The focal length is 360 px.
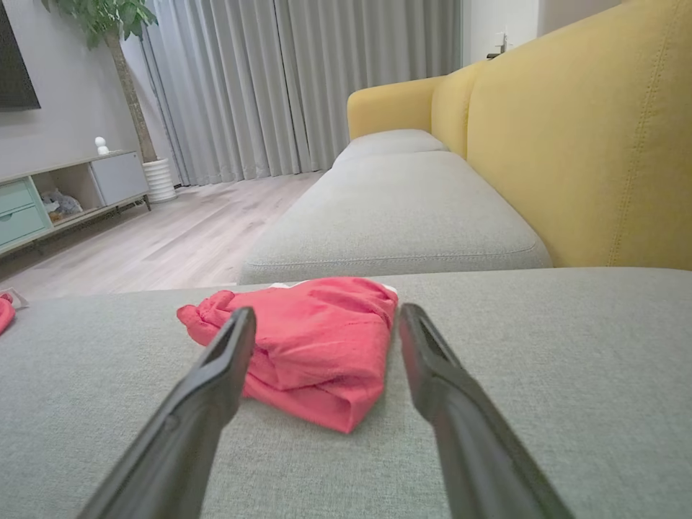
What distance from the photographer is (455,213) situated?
702mm

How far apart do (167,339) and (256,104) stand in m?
3.64

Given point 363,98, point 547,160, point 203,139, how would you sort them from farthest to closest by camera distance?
point 203,139
point 363,98
point 547,160

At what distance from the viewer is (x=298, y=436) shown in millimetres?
217

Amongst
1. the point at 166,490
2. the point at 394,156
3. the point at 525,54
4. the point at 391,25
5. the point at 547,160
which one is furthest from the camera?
the point at 391,25

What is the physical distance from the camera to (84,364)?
31.4 cm

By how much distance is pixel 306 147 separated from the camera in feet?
11.94

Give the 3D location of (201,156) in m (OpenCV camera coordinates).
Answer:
(-1.537, -1.089, 3.768)

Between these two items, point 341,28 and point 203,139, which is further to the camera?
point 203,139

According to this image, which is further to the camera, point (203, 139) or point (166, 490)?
point (203, 139)

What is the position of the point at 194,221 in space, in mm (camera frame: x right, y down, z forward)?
(-1038, -258, 2392)

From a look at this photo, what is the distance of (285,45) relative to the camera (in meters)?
3.33

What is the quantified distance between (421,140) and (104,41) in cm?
293.0

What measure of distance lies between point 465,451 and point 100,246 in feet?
8.36

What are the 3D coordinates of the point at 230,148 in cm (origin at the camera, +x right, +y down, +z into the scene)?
(-120.3, -115.1, 370.8)

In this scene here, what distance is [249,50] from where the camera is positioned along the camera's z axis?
11.069 feet

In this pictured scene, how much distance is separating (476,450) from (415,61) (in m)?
3.72

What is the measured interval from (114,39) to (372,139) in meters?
2.33

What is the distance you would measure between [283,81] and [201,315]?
3.64 meters

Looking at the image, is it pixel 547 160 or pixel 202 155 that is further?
pixel 202 155

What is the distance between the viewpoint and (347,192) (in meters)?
0.93

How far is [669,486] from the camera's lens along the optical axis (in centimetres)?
17.3

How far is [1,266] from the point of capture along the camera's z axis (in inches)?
78.87
